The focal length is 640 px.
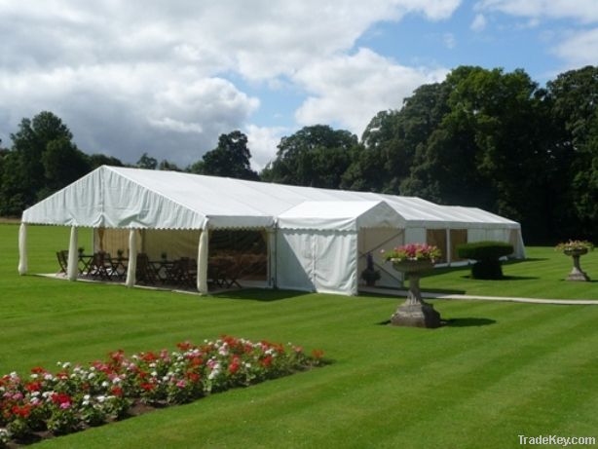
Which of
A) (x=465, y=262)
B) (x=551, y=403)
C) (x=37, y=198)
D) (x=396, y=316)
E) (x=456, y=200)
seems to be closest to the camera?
(x=551, y=403)

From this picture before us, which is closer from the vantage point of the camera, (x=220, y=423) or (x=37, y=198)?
(x=220, y=423)

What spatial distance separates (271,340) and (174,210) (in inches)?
310

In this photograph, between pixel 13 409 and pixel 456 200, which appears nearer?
pixel 13 409

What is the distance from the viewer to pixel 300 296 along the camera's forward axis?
53.8 feet

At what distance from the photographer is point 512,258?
33000 millimetres

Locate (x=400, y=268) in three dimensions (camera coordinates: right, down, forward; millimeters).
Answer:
(1879, 809, 11797)

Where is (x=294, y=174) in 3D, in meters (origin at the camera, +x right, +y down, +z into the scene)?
(-0.45, -5.15, 66.19)

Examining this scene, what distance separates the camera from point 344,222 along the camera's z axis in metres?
16.7

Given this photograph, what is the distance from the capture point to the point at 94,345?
955 centimetres

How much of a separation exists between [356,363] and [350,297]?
7.84 metres

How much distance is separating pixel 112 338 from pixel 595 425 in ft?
23.5

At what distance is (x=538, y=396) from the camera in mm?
6496

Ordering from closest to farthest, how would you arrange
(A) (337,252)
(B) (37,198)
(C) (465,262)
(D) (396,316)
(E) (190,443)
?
(E) (190,443), (D) (396,316), (A) (337,252), (C) (465,262), (B) (37,198)

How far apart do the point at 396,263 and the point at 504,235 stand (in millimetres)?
23600

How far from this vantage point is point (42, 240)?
42062 mm

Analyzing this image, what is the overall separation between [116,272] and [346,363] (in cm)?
1370

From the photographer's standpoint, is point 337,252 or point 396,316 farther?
point 337,252

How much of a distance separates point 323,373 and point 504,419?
102 inches

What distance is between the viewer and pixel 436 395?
658cm

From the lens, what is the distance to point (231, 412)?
6062 millimetres

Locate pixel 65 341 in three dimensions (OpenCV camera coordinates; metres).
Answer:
(-3.59, 1.80, 9.83)

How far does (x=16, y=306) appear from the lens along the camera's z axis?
1361cm
